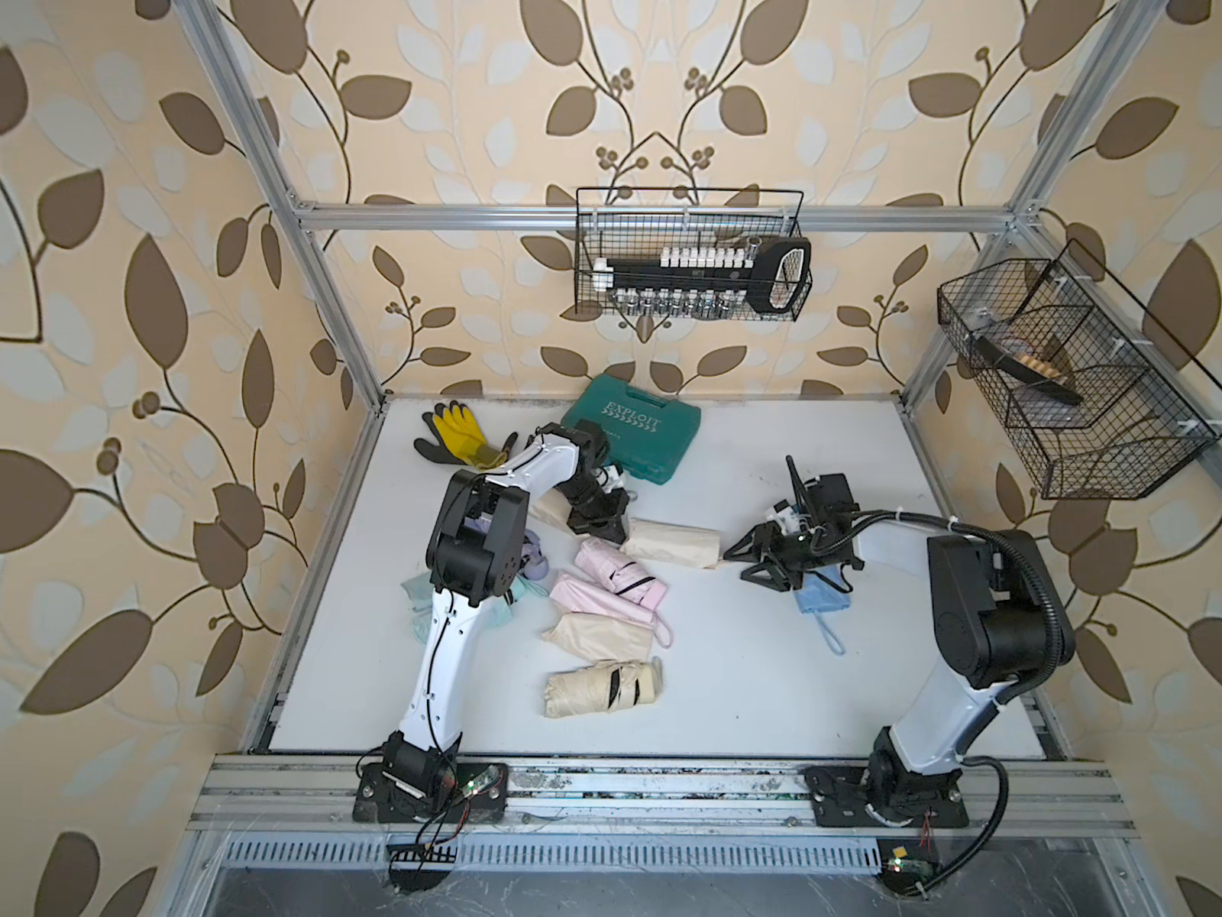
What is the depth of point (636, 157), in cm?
87.3
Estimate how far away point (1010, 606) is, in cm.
50.9
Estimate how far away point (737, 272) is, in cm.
85.7
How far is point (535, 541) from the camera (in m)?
1.000
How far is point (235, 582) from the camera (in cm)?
83.2
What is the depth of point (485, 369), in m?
1.207
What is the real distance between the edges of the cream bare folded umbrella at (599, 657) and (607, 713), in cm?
7.7
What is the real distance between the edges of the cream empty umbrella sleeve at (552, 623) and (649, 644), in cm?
15.7
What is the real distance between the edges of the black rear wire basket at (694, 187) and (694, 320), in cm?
22.5
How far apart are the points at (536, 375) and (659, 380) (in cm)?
26.8
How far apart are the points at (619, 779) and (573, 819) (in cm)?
7.6
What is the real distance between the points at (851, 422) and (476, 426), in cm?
78.9
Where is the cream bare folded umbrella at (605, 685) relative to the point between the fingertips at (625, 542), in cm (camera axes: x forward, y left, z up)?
-20.2, 3.4, -17.3
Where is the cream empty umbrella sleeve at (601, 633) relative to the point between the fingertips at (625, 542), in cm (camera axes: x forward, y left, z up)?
-12.6, 4.1, -12.3
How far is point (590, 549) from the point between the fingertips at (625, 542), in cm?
8.6
